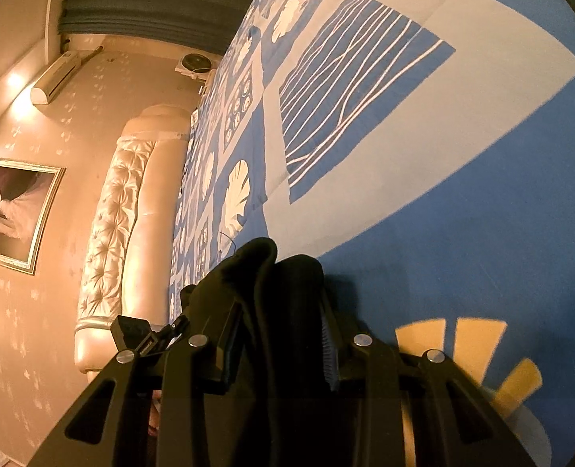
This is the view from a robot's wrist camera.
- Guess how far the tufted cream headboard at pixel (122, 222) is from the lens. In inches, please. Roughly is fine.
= 46
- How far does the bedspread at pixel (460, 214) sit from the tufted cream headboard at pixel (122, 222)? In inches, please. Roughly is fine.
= 59
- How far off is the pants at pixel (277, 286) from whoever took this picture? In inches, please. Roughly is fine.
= 5
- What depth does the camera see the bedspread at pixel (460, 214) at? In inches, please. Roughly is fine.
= 3
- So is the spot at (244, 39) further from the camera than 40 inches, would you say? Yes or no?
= no
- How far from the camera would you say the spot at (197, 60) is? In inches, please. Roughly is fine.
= 82
